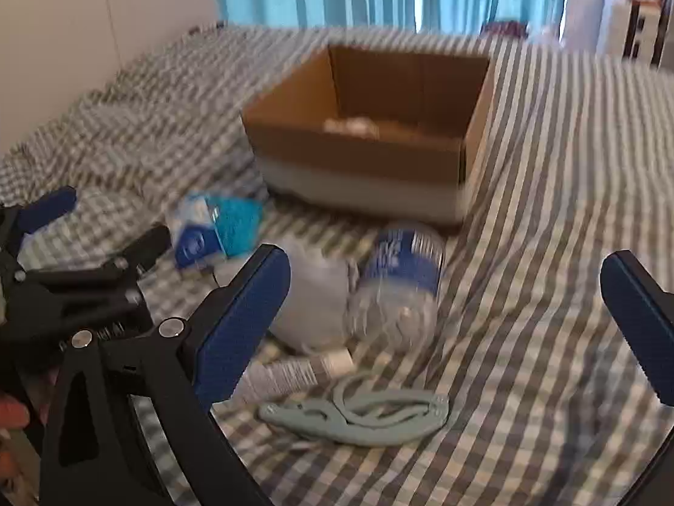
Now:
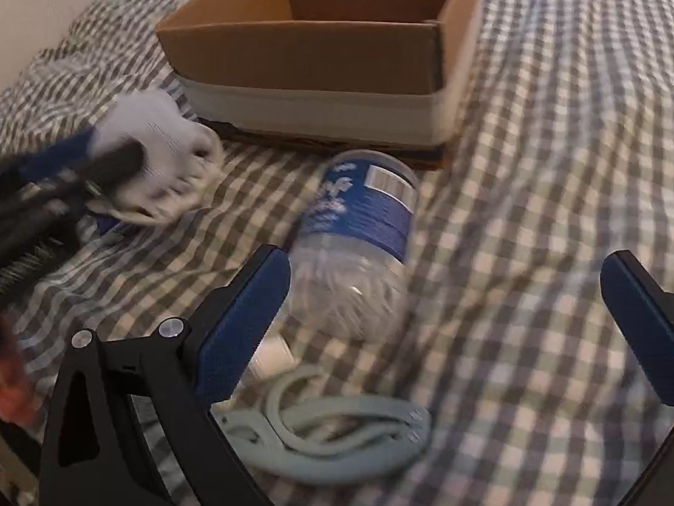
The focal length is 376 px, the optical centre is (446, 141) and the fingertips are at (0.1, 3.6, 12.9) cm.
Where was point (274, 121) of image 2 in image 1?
[334, 196]
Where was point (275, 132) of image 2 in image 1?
[335, 203]
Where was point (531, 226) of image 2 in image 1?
[520, 279]
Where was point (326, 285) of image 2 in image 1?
[379, 314]
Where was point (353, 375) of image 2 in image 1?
[395, 376]
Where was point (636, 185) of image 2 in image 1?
[599, 251]
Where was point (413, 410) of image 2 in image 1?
[438, 397]
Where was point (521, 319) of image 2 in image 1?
[511, 339]
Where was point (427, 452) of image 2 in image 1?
[447, 424]
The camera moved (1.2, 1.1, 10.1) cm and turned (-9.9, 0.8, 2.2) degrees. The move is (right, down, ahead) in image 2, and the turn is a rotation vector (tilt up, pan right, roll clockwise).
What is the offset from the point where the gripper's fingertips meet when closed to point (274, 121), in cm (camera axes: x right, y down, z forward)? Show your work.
Match in image 1: (334, 196)
Lens distortion: too large to triangulate
Depth by eye: about 24.3 cm
Right of the camera: about -12.0 cm
Down from the camera: about -1.4 cm
Offset = (right, down, depth) - fingertips = (-12.0, -1.4, 24.3) - (0.1, 3.6, 12.9) = (-12.1, -5.0, 11.4) cm
Is that point where the fingertips would close? no
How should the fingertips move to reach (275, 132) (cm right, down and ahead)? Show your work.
Match in image 1: (335, 203)
Lens distortion: too large to triangulate
Depth by eye: about 25.1 cm
Right of the camera: about -12.3 cm
Down from the camera: about -0.7 cm
Offset = (right, down, depth) - fingertips = (-12.3, -0.7, 25.1) - (0.1, 3.6, 12.9) = (-12.4, -4.3, 12.2) cm
Is that point where the fingertips would close? no
